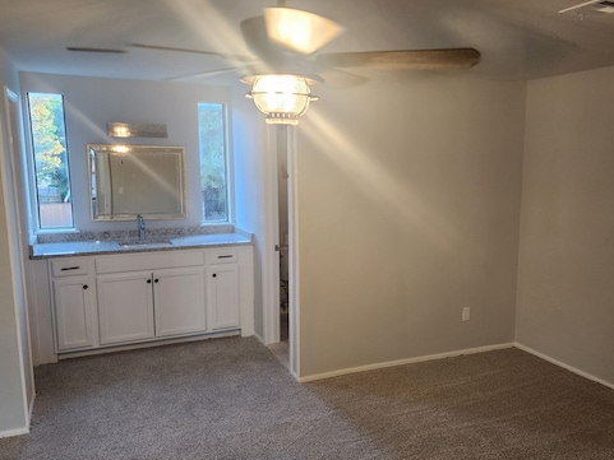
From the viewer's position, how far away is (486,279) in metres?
4.08

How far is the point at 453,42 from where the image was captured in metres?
2.60

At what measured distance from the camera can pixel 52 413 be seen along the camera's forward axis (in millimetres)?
3210

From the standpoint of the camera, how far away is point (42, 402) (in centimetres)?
337

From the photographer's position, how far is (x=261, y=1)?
6.58 feet

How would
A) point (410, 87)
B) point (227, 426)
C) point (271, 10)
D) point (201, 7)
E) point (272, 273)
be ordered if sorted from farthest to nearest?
1. point (272, 273)
2. point (410, 87)
3. point (227, 426)
4. point (201, 7)
5. point (271, 10)

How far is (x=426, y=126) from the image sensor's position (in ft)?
12.2

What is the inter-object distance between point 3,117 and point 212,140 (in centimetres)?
207

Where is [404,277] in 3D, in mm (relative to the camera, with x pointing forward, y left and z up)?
(3815, -751, -364)

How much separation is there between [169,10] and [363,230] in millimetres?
2035

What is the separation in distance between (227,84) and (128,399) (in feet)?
9.04

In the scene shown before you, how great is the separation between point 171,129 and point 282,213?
1362 millimetres

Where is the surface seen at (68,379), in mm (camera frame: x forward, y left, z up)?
(3730, 1723, -1083)

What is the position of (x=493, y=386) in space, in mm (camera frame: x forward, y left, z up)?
(3466, -1323, -1114)

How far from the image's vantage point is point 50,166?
4354 millimetres

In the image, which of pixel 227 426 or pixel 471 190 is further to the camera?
pixel 471 190

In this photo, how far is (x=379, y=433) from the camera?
2.89m

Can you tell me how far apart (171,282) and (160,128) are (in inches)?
54.8

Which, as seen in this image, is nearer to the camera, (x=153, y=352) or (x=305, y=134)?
(x=305, y=134)

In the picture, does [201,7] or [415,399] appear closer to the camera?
[201,7]

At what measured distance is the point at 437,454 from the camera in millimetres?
2675

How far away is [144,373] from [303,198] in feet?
5.85

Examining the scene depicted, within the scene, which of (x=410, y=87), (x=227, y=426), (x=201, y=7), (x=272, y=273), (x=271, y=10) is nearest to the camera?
(x=271, y=10)
